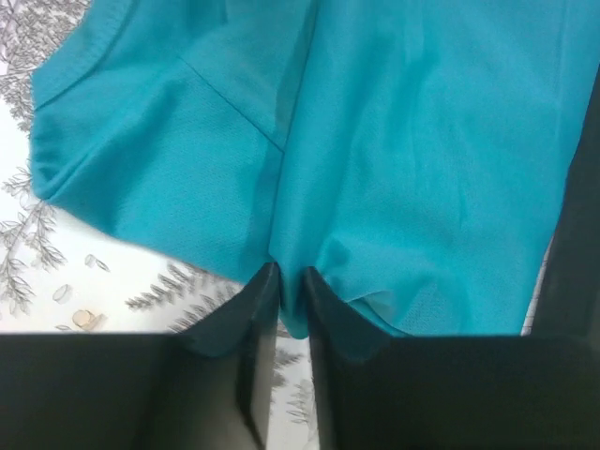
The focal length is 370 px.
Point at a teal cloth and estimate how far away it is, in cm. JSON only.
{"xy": [384, 144], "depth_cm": 16.8}
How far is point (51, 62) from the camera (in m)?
0.15
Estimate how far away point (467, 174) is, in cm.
17.7
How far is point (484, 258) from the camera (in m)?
0.17
